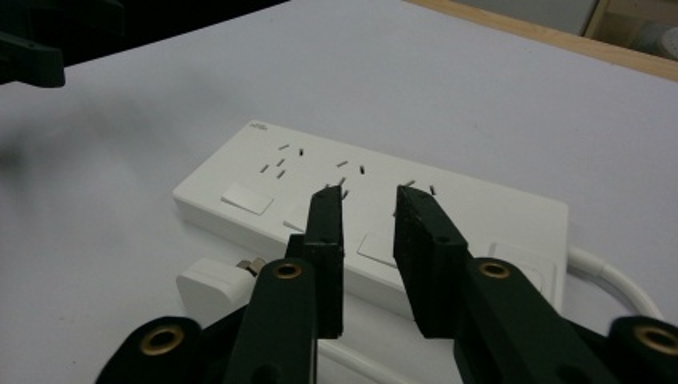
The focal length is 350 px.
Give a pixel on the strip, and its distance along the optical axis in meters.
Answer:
(264, 164), 0.223 meters

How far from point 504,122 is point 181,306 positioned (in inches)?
10.32

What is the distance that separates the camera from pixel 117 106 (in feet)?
1.095

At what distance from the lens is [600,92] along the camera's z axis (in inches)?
11.67

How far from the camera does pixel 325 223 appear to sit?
0.086m

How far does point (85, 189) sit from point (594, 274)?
0.327 meters

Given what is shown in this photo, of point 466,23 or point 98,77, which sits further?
point 466,23

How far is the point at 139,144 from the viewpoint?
287 mm

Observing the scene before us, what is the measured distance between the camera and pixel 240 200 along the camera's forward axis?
200mm

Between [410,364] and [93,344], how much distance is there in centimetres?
15.5

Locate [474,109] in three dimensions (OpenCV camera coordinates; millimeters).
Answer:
(114, -69, 291)

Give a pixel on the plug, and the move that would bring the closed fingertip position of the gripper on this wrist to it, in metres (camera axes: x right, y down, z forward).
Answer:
(210, 285), offset (-0.063, 0.033, 0.035)

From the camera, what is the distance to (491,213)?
0.182 m

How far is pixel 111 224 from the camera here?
22.7 cm

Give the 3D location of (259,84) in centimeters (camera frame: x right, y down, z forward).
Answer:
(-7.8, -10.7, 34.6)

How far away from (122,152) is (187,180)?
0.107 m

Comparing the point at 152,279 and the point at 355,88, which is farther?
the point at 355,88

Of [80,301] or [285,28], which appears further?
[285,28]

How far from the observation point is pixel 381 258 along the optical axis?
0.167 metres
